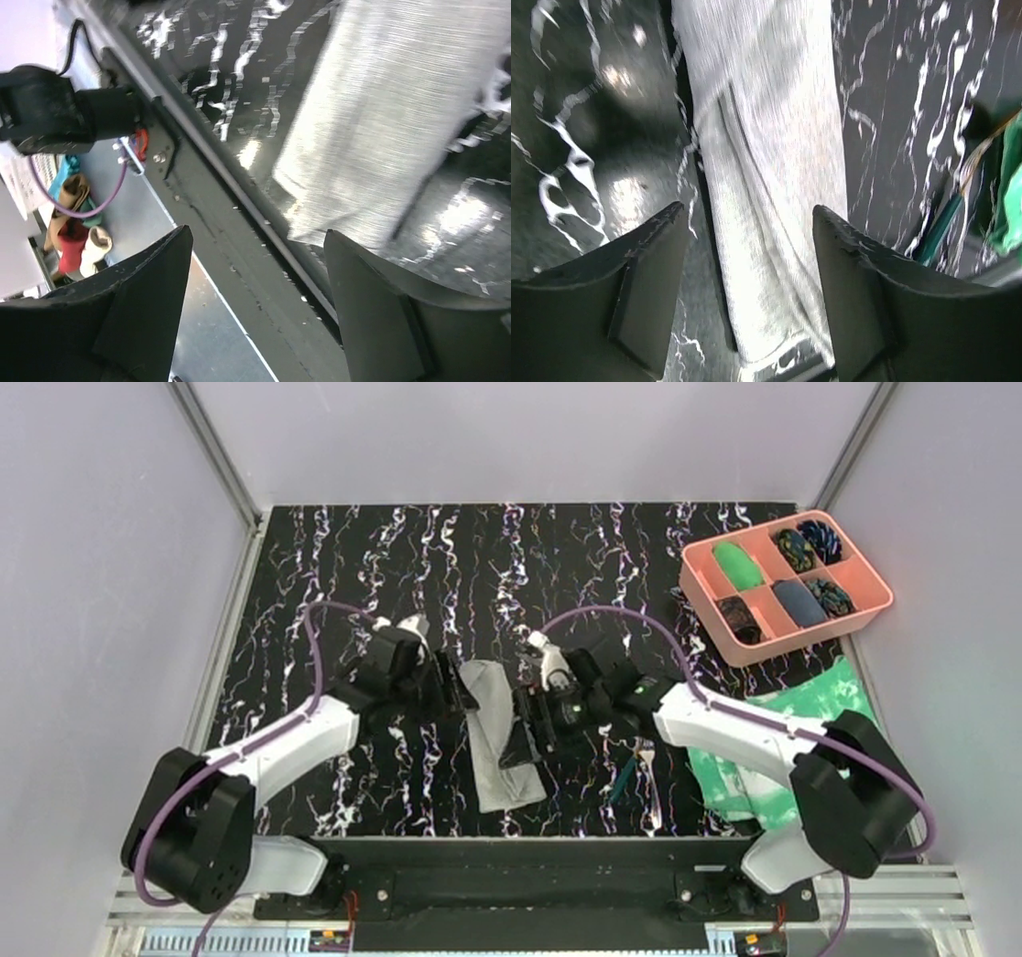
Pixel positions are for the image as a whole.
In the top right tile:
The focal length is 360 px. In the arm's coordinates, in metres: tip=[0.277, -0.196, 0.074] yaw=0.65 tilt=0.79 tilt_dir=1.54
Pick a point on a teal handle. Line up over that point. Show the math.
Teal handle: at (941, 225)
Spot straight below the gripper: (691, 172)
Error right in the picture ≈ 0.252 m
Error up in the picture ≈ -0.091 m
Picture right, in the arm's axes = (cos(yaw), sin(yaw)) = (cos(0.65), sin(0.65)) = (0.796, 0.605)
Picture up, in the arm's axes = (-sin(yaw), cos(yaw)) = (-0.605, 0.796)
Move = error right × picture right + error up × picture up = 0.252 × (0.796, 0.605) + (-0.091) × (-0.605, 0.796) = (0.256, 0.080) m
Goal = tip + move = (0.277, -0.196) + (0.256, 0.080) = (0.533, -0.116) m
Distance to move = √(0.256² + 0.080²) = 0.268 m
Lined up already (within 0.02 m)? 0.268 ≥ 0.02, so no
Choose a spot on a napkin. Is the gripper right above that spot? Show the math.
Napkin: at (765, 125)
Spot straight below the gripper: (691, 172)
Error right in the picture ≈ 0.030 m
Error up in the picture ≈ 0.028 m
Picture right, in the arm's axes = (cos(yaw), sin(yaw)) = (cos(0.65), sin(0.65)) = (0.796, 0.605)
Picture up, in the arm's axes = (-sin(yaw), cos(yaw)) = (-0.605, 0.796)
Move = error right × picture right + error up × picture up = 0.030 × (0.796, 0.605) + 0.028 × (-0.605, 0.796) = (0.007, 0.040) m
Goal = tip + move = (0.277, -0.196) + (0.007, 0.040) = (0.284, -0.156) m
Distance to move = √(0.007² + 0.040²) = 0.041 m
Lined up (within 0.02 m)? 0.041 ≥ 0.02, so no
